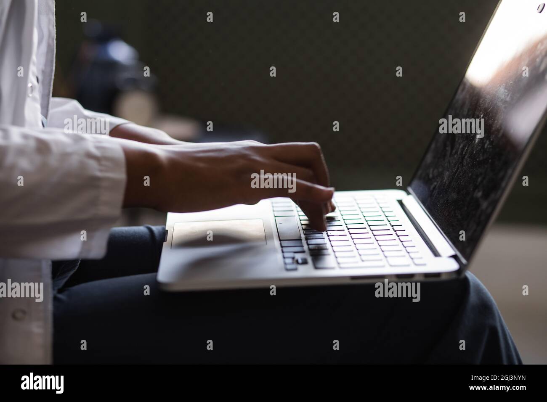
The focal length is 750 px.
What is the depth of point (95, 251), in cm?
51.9
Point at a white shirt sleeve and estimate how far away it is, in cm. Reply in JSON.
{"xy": [76, 112], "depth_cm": 71.4}
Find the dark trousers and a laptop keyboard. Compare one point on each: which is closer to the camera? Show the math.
Dark trousers: pixel (260, 318), depth ≈ 54.3 cm
Laptop keyboard: pixel (346, 236), depth ≈ 60.2 cm
Depths: 54.3 < 60.2
Closer to the camera: dark trousers
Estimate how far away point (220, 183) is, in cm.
54.5
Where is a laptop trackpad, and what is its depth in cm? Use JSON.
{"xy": [218, 234], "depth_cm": 60.1}
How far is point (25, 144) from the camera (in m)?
0.508
